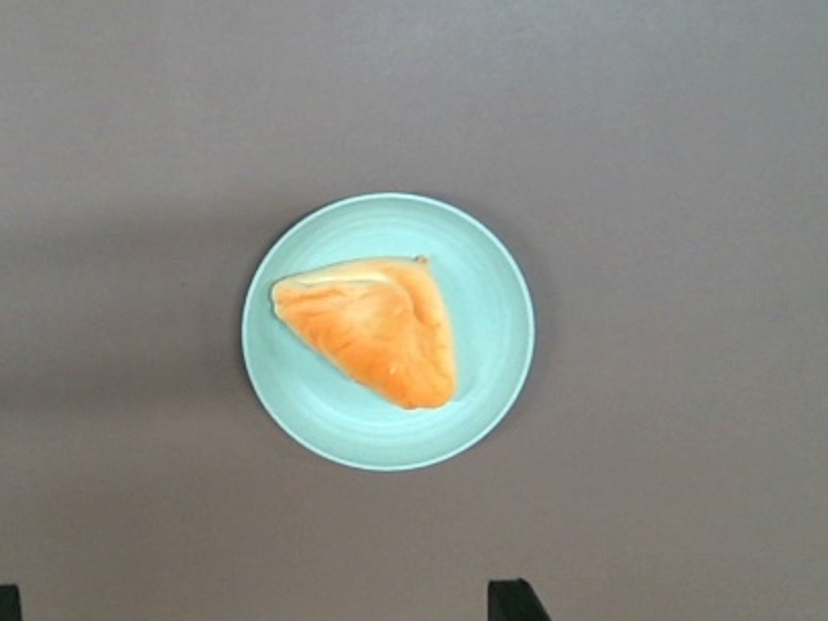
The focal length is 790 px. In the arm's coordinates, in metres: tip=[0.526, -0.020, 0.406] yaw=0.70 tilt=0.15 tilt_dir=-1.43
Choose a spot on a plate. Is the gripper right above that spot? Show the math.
Plate: at (499, 376)
Going straight down, the gripper lands at: (346, 234)
Error right in the image: about 0.107 m
Error up in the image: about -0.102 m
Image right, in the arm's axes = (cos(yaw), sin(yaw)) = (cos(0.70), sin(0.70)) = (0.765, 0.644)
Image up, in the arm's axes = (-sin(yaw), cos(yaw)) = (-0.644, 0.765)
Move = error right * image right + error up * image up = 0.107 * (0.765, 0.644) + (-0.102) * (-0.644, 0.765) = (0.148, -0.009) m
Goal = tip + move = (0.526, -0.020) + (0.148, -0.009) = (0.674, -0.029) m
Distance to move = sqrt(0.148^2 + (-0.009)^2) = 0.148 m
Lined up (within 0.02 m)? 0.148 >= 0.02, so no
